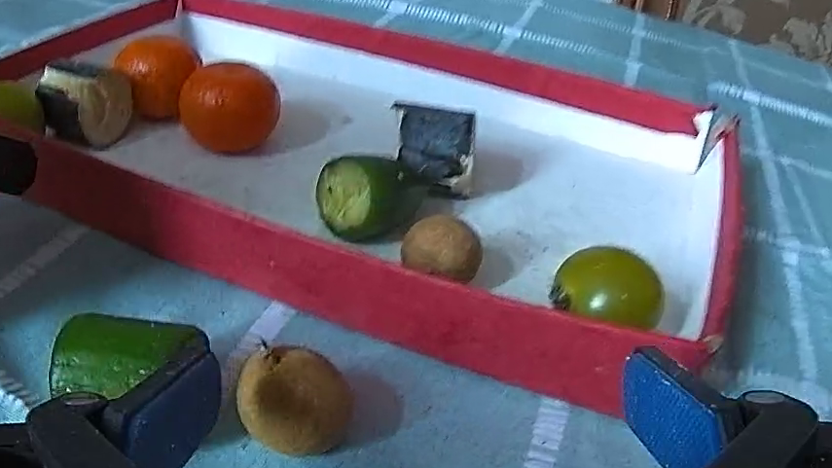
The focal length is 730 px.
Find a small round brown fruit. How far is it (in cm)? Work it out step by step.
Location: (291, 393)
Edges: (237, 399), (353, 403)
Apparent span = sqrt((353 - 237)^2 + (403 - 399)^2) = 116 px
Real span: about 2.9 cm
Depth = focal length * real span / apparent span = 730 * 2.9 / 116 = 18.2 cm
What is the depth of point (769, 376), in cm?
22.4
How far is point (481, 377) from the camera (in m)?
0.21
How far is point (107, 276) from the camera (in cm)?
22.9
